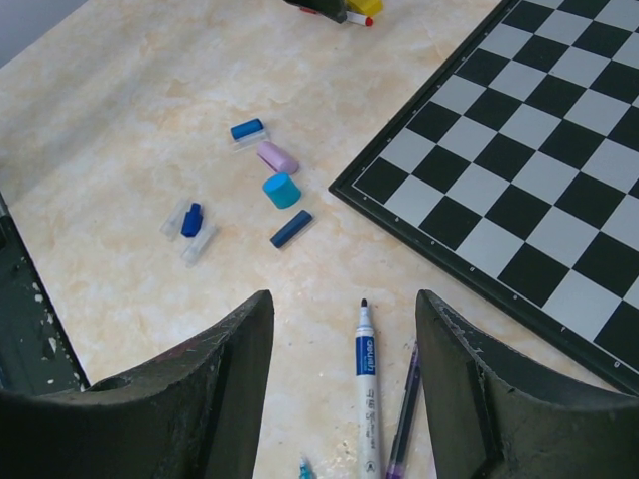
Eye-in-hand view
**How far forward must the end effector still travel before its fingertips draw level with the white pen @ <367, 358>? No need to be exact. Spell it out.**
Fifty-seven millimetres.

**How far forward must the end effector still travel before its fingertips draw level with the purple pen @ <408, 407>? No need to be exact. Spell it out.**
Twenty-four millimetres.

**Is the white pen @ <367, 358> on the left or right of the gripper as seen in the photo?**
Right.

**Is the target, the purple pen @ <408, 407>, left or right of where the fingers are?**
Right.

